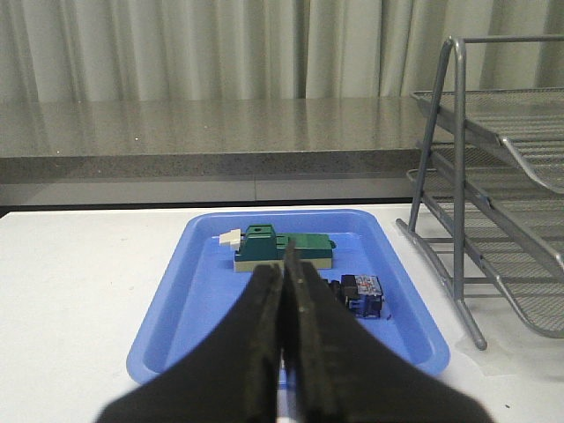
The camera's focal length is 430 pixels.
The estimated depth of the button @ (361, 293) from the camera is 43 cm.
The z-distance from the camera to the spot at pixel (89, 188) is 72 cm.
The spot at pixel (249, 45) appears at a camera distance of 111 cm.
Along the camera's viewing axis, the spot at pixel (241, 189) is 72 cm out.
